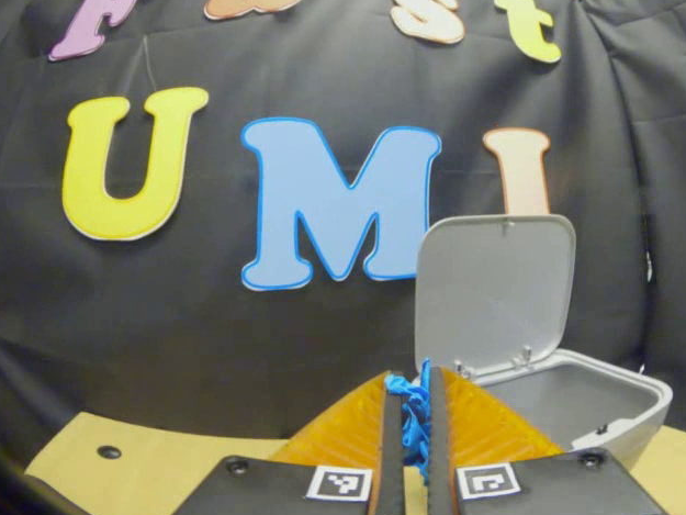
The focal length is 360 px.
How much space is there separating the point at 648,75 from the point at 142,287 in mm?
1326

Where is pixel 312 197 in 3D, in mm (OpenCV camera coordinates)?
(-56, -119, 609)

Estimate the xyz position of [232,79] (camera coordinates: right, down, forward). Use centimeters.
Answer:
(-22.5, -36.6, 56.1)

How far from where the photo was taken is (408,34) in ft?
1.996

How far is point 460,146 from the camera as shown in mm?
656

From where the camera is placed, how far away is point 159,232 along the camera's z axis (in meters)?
0.563

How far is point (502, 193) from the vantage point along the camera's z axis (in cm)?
68.6

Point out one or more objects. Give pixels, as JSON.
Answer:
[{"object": "blue crumpled paper", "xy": [412, 415]}, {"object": "bin", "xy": [592, 409]}]

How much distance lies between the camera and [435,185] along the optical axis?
0.651m

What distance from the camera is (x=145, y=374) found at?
56.6 cm

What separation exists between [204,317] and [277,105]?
452mm

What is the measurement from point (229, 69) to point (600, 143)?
0.897 metres

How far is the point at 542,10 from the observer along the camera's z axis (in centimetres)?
65.4

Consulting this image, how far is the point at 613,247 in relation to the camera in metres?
0.695

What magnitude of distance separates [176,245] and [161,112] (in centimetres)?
27.8
